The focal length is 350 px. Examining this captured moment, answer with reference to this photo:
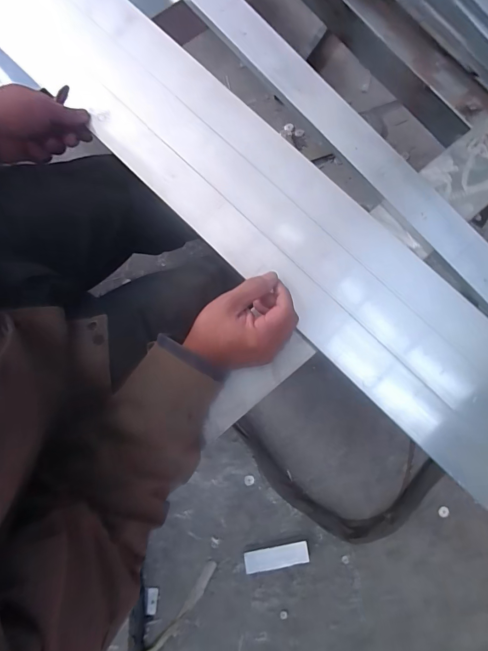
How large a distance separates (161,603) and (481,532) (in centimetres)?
86.4

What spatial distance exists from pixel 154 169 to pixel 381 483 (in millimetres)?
919

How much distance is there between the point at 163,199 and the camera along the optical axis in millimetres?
481

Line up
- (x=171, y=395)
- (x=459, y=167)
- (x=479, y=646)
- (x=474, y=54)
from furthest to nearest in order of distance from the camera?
(x=479, y=646) > (x=474, y=54) > (x=459, y=167) > (x=171, y=395)

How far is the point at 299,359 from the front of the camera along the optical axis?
45.3cm

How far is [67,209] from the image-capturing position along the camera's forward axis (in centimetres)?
49.4

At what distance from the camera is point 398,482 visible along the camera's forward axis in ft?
3.008

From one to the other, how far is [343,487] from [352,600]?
0.886ft

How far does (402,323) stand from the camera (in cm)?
42.1

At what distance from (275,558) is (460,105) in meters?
1.113

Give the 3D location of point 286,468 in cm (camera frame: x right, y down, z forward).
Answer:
(13.4, 38.6, 97.8)

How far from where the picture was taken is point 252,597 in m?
0.969

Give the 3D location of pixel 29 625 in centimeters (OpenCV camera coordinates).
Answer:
(-11.6, 16.8, 23.6)

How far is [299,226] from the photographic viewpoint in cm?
45.4

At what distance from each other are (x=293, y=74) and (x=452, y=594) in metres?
1.237

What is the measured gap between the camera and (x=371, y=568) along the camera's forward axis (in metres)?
0.916

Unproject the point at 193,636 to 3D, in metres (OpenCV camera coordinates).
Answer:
(-0.108, 0.788, 0.990)

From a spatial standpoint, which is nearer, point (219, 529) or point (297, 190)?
point (297, 190)

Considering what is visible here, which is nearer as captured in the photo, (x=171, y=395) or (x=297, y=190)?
(x=171, y=395)

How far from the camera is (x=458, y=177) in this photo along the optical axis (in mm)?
443

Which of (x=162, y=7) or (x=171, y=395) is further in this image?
(x=162, y=7)

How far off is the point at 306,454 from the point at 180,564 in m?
0.435

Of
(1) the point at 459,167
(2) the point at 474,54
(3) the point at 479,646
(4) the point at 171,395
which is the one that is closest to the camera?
(4) the point at 171,395
